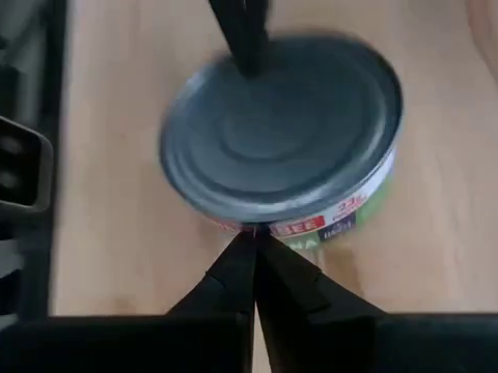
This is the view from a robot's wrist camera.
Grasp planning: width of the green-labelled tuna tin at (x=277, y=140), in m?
0.083 m.
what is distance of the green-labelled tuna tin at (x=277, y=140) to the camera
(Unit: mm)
115 mm.
